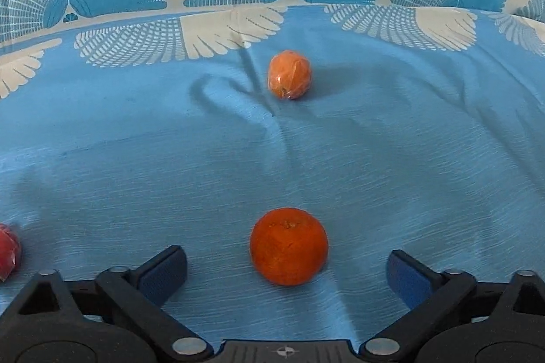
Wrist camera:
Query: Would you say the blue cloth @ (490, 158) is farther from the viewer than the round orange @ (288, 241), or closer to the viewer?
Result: Farther
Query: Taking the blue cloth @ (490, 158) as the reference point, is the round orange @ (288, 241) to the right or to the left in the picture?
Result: Left
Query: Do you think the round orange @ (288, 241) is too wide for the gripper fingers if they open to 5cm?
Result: No
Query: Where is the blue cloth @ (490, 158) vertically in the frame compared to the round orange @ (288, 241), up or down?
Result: Up
